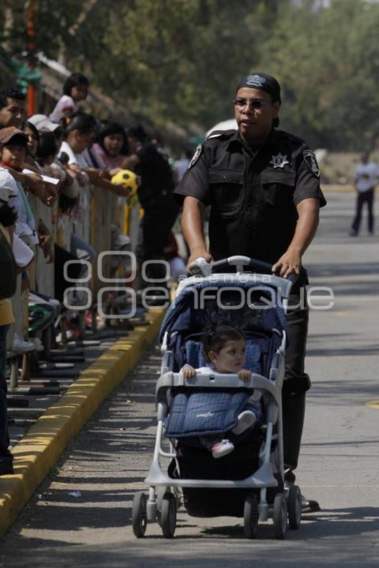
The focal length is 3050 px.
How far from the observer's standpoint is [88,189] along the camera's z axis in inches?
1093

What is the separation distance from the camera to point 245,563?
12359mm

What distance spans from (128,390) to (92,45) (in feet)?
66.7

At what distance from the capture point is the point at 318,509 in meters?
14.6

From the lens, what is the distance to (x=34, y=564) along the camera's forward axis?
12.4 metres

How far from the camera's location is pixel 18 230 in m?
18.8

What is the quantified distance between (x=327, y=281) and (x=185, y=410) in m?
30.0

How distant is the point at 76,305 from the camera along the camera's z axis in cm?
2572

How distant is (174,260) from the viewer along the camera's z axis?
3766 cm

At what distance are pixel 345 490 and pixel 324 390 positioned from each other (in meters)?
7.45

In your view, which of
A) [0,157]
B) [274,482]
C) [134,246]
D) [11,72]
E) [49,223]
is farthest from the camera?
[11,72]

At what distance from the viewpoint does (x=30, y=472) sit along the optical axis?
49.8 feet

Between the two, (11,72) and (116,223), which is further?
(11,72)

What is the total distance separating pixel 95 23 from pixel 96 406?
4053 centimetres

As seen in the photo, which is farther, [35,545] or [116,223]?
[116,223]

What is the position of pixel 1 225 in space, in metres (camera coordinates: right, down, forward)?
(-0.93, -0.29, 15.09)

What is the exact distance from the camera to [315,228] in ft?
46.4

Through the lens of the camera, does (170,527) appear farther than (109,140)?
No

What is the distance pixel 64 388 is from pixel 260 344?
766 cm

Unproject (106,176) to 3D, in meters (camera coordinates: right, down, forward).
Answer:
(-0.78, -1.02, 28.80)

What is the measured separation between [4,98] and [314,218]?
10047 millimetres

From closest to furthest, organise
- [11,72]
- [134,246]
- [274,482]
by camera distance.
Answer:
[274,482], [134,246], [11,72]

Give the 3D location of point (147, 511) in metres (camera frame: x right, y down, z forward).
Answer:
(-0.18, 0.98, 13.09)
